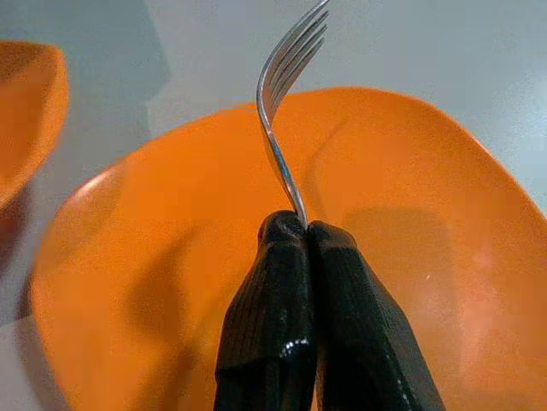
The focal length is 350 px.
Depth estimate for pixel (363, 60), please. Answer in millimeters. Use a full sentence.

From where the picture was taken, pixel (363, 60) is about 272 millimeters away.

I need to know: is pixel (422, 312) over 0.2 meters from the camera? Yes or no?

no

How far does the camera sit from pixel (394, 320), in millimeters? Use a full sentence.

From where the picture was taken, pixel (394, 320) is about 64 millimeters away.

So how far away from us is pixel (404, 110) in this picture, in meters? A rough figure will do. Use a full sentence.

Relative to the camera, pixel (404, 110) sits at a depth of 0.20 meters.

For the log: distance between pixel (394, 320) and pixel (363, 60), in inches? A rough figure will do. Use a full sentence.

distance from pixel (394, 320) to pixel (363, 60) is roughly 10 inches

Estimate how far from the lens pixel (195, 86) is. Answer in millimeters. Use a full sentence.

The camera sees pixel (195, 86) at a depth of 260 millimeters.

